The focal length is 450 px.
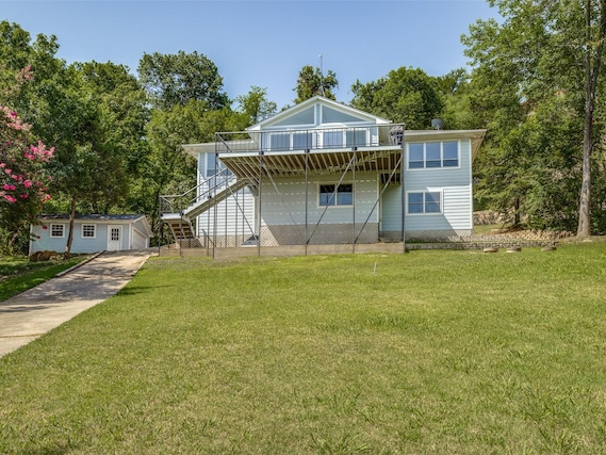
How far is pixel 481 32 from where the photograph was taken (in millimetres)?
22887

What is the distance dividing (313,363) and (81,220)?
26.6m

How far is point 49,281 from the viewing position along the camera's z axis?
1571 centimetres

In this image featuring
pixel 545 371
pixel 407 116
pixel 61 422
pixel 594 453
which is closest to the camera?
pixel 594 453

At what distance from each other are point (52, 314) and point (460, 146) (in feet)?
63.0

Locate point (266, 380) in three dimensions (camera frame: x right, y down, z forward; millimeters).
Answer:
(-372, 1573, 4642)

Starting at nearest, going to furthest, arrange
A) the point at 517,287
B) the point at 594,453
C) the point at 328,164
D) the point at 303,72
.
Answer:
1. the point at 594,453
2. the point at 517,287
3. the point at 328,164
4. the point at 303,72

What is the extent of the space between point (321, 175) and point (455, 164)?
260 inches

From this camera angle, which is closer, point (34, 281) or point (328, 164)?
point (34, 281)

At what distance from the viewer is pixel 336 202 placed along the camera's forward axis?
2205cm

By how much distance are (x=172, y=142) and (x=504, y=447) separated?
38044mm

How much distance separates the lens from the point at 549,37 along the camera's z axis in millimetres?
20822

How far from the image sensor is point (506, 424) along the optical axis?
11.8ft

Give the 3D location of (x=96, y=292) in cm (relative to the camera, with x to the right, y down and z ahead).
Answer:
(-604, 190, 1312)

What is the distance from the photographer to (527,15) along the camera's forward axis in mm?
21103

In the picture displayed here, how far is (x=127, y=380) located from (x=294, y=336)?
94.1 inches

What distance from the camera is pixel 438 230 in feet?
73.1

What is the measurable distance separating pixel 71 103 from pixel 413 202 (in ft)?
59.1

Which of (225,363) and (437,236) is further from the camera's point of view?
(437,236)

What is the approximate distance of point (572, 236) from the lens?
22299mm

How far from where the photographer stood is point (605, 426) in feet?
11.5

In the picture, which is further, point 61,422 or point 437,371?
point 437,371

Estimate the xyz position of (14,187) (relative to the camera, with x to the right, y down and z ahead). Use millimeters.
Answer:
(-8124, -1140, 12597)
